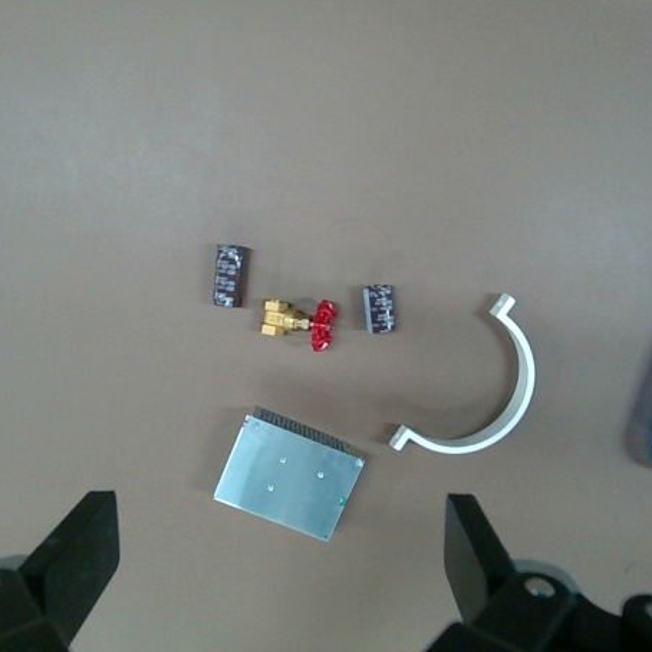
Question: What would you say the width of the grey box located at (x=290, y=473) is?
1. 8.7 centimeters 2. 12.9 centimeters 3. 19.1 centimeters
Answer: 2

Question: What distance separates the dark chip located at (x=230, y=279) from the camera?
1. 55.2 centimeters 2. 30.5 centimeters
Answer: 1

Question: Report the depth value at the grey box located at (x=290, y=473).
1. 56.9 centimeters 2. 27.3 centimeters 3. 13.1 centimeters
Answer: 1

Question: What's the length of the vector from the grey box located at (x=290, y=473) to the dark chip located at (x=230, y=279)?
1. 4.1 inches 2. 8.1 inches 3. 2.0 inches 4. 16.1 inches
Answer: 2

